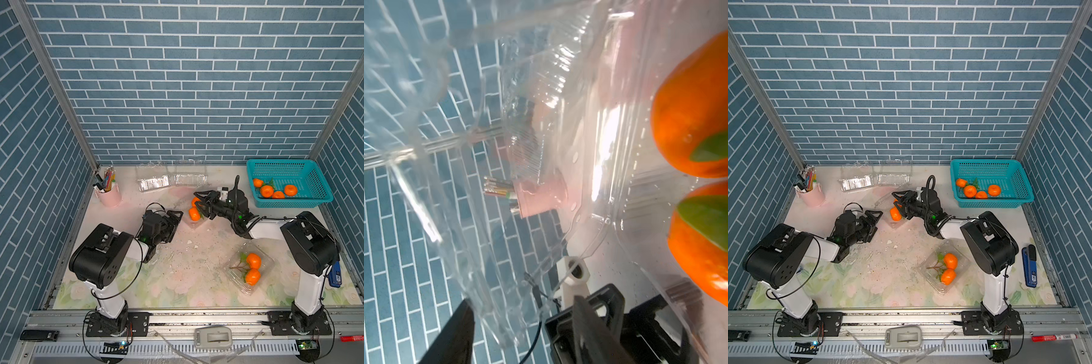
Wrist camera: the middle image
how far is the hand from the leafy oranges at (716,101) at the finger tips 11.1 cm
